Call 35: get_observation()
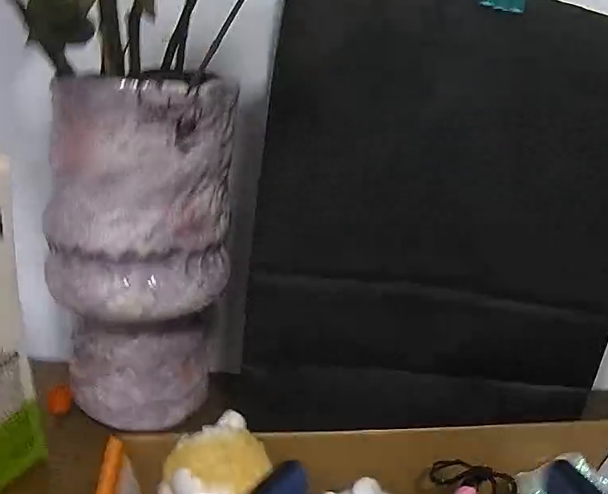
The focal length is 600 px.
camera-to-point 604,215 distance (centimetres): 35.0
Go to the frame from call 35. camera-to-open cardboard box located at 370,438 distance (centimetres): 31.1
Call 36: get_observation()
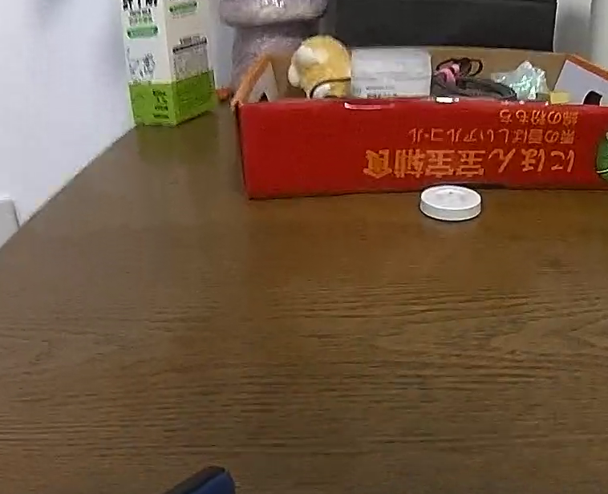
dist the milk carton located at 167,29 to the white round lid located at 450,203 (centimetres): 37.6
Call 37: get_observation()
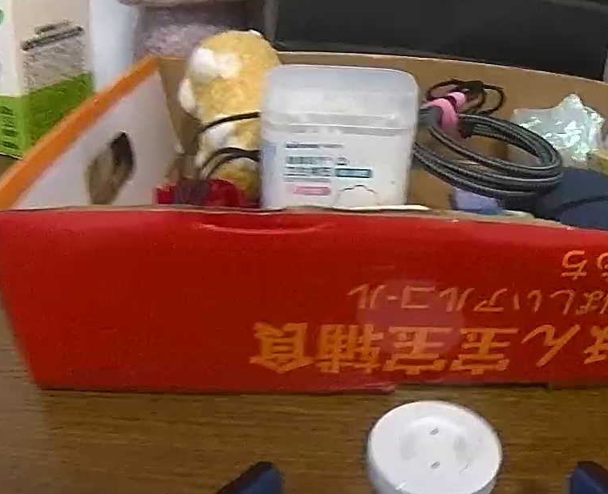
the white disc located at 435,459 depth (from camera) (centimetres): 16.4
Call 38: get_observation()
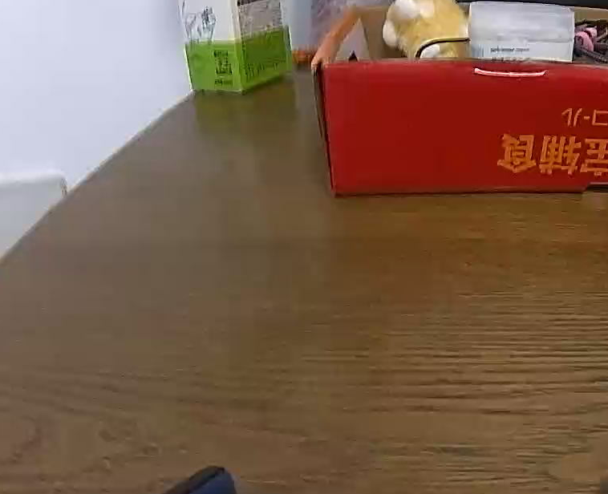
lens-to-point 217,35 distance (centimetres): 50.6
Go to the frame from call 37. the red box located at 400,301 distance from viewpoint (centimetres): 17.5
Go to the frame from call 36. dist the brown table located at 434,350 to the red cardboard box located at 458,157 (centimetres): 18.7
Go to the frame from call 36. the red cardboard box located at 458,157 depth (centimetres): 40.6
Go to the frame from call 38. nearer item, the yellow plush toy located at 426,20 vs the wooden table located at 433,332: wooden table
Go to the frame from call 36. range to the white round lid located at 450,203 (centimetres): 38.3
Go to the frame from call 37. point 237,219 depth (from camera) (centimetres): 16.3
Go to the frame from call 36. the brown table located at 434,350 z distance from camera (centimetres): 26.1
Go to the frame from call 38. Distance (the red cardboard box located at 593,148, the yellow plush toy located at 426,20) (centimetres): 18.6
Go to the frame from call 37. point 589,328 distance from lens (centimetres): 18.0
